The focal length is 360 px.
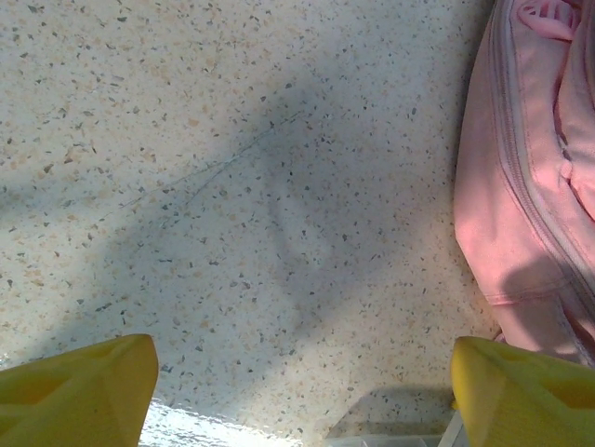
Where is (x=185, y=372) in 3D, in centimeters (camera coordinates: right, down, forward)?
(-5.7, 7.6, 18.3)

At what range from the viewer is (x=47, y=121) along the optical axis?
16.4cm

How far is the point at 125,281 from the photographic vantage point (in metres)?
0.174

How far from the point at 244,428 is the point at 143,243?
0.368 ft

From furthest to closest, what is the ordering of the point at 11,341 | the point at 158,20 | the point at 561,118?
the point at 561,118 > the point at 158,20 > the point at 11,341

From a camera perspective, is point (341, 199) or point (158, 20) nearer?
point (158, 20)

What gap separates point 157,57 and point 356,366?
8.22 inches

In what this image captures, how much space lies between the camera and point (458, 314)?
0.261 m

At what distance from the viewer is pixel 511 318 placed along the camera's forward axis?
0.793 ft

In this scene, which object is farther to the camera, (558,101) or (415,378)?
(415,378)

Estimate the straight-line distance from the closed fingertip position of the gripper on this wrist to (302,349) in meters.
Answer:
0.123

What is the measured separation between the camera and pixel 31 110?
161 mm

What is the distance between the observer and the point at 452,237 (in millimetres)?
261

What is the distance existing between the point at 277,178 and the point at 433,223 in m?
0.120

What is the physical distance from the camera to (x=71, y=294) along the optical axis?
0.539ft

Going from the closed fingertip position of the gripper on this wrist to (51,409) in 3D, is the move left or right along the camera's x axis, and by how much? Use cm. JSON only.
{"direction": "left", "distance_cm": 4.2}

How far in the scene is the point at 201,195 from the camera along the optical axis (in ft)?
0.625

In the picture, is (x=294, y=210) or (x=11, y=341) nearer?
(x=11, y=341)

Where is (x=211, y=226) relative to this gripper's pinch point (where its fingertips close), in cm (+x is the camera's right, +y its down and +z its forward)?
(-4.7, -3.2, 9.9)

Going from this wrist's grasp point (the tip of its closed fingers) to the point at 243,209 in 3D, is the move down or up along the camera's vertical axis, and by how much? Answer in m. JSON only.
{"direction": "up", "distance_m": 0.042}

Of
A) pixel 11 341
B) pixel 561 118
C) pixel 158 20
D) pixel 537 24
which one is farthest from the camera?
pixel 537 24

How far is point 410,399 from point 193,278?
0.542 ft

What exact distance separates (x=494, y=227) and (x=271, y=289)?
0.482 ft

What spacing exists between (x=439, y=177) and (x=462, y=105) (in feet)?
0.203

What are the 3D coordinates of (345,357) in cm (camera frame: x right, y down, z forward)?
(2.9, 8.2, 22.1)

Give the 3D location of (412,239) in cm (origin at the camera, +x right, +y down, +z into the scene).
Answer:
(7.8, 1.1, 24.6)

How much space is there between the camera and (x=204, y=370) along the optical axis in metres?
0.187
